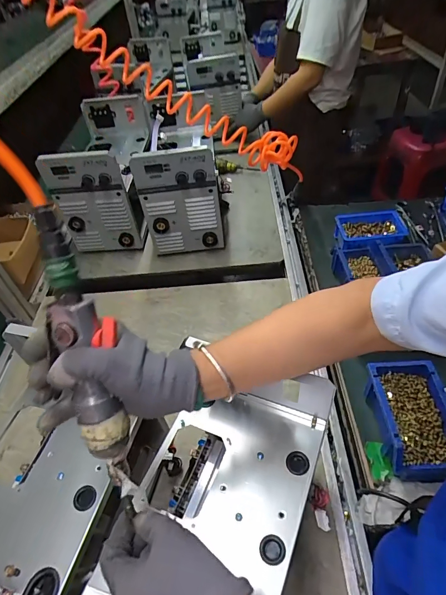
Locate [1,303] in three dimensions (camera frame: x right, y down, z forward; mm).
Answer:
(-480, 14, 791)

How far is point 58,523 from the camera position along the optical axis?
0.469 metres

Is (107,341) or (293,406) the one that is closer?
(107,341)

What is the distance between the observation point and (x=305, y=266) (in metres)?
0.896

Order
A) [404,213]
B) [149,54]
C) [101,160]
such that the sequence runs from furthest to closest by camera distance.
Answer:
1. [149,54]
2. [404,213]
3. [101,160]

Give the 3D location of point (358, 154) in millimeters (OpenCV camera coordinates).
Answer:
(866, -908, 2324)

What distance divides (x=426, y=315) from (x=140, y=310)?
663 mm

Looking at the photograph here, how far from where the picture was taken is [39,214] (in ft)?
0.902

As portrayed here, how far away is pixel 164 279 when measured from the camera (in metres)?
0.945

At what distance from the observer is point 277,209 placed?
1111 millimetres

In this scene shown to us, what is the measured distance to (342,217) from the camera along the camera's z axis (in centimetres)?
90.6

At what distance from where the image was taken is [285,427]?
0.502 metres

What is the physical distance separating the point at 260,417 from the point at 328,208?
2.249 feet

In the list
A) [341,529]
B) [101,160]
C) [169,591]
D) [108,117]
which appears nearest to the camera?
[169,591]

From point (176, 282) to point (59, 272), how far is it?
0.667 metres

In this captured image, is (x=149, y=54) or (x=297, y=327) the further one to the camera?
(x=149, y=54)

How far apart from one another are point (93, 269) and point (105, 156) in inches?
11.81

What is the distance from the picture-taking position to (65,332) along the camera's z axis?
0.285 metres

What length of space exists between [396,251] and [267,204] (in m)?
0.453

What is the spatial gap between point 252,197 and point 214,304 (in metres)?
0.500

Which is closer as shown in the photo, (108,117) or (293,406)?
(293,406)

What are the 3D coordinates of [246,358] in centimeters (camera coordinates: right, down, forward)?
(2.2, 5.7, 33.7)

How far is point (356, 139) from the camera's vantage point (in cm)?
229.4
